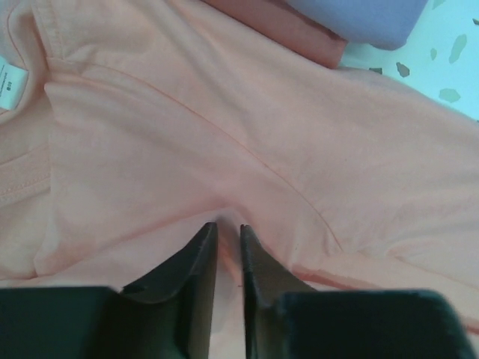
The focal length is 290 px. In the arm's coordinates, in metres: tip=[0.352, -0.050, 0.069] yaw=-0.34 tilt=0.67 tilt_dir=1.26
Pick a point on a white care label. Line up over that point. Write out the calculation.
White care label: pixel (13, 76)
Where the gripper would land: (233, 203)
Offset right in the image: about -0.124 m
Offset up in the image: about 0.080 m
Image right, in the arm's axes = (cos(yaw), sin(yaw)) = (cos(-0.34), sin(-0.34)) = (0.943, -0.333)
Image up, in the arm's axes = (-sin(yaw), cos(yaw)) = (0.333, 0.943)
Move = offset right * image right + offset up * image up = -0.124 * (0.943, -0.333) + 0.080 * (0.333, 0.943) = (-0.090, 0.117) m
Goal = tip + move = (0.352, -0.050) + (-0.090, 0.117) = (0.262, 0.067) m
Length of the move = sqrt((-0.090)^2 + 0.117^2) = 0.148 m
Lined up before the move (within 0.02 m)? 0.148 >= 0.02, so no
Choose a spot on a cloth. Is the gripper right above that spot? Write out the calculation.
Cloth: pixel (163, 120)
Where the gripper would land: (233, 203)
Offset right in the image: about -0.047 m
Offset up in the image: about 0.057 m
Image right, in the arm's axes = (cos(yaw), sin(yaw)) = (cos(-0.34), sin(-0.34)) = (0.943, -0.333)
Image up, in the arm's axes = (-sin(yaw), cos(yaw)) = (0.333, 0.943)
Move = offset right * image right + offset up * image up = -0.047 * (0.943, -0.333) + 0.057 * (0.333, 0.943) = (-0.025, 0.069) m
Goal = tip + move = (0.352, -0.050) + (-0.025, 0.069) = (0.327, 0.019) m
Length of the move = sqrt((-0.025)^2 + 0.069^2) = 0.073 m
Lined up (within 0.02 m)? 0.073 >= 0.02, so no
